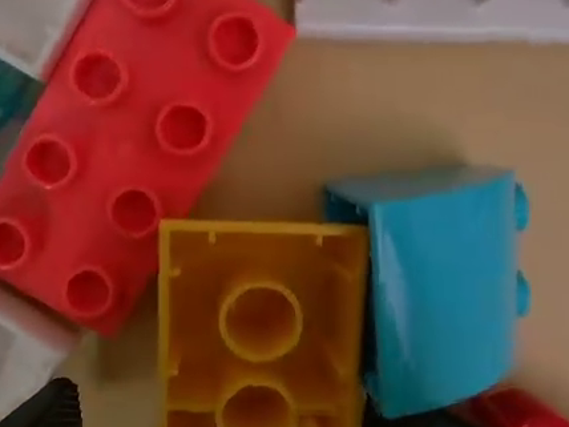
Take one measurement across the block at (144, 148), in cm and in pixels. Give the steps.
Real size ≈ 3.0 cm
Opposite edges: (45, 90), (205, 184)
Size in pixels = √((205 − 45)² + (184 − 90)²) = 186 px
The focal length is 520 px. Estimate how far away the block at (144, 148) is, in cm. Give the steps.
Depth = focal length × real size / size in pixels = 520 × 3.0 / 186 = 8.4 cm
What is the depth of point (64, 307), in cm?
8.9
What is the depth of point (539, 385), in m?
0.11
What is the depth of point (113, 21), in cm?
8.4
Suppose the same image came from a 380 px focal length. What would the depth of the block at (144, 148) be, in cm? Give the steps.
Depth = focal length × real size / size in pixels = 380 × 3.0 / 186 = 6.1 cm
